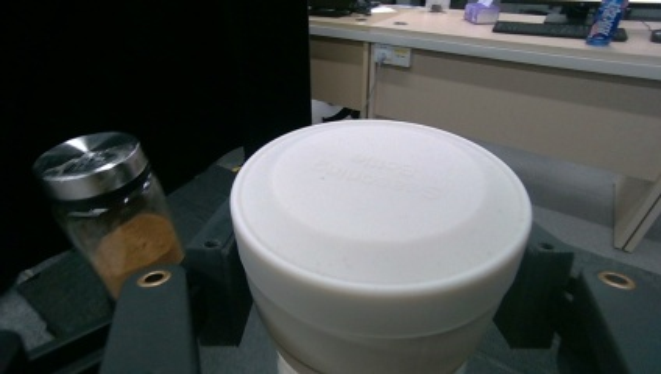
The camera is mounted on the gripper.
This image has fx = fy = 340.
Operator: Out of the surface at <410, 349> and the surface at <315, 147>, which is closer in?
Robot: That's the surface at <410, 349>.
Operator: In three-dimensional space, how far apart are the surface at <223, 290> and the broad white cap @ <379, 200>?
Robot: Roughly 41 mm in a straight line.
